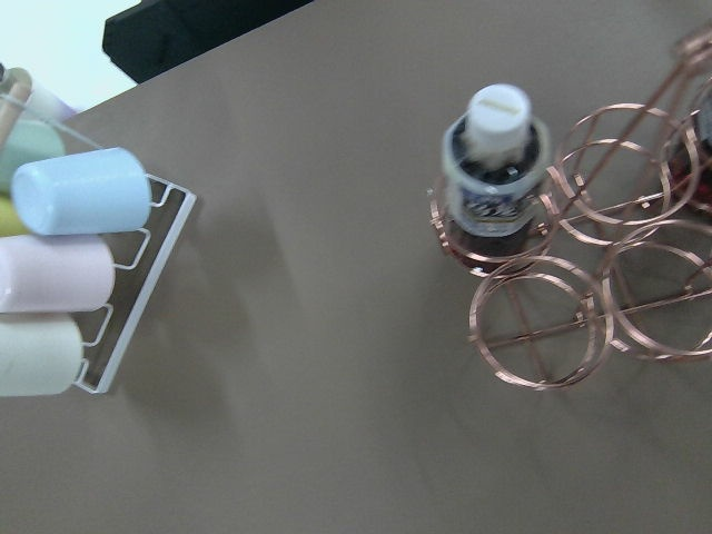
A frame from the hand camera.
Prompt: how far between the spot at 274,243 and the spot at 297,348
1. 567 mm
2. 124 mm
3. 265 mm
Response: 2

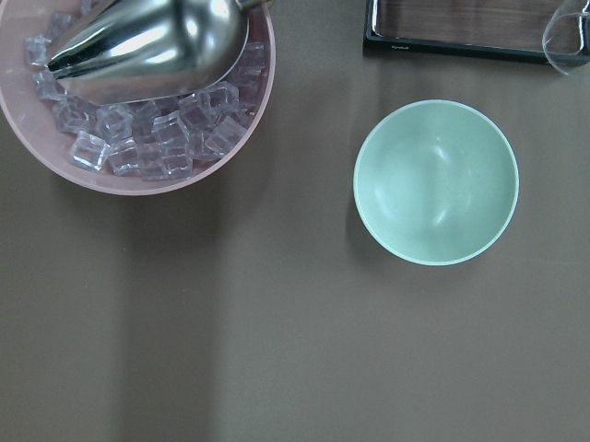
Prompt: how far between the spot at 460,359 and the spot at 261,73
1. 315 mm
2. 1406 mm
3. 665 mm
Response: 1

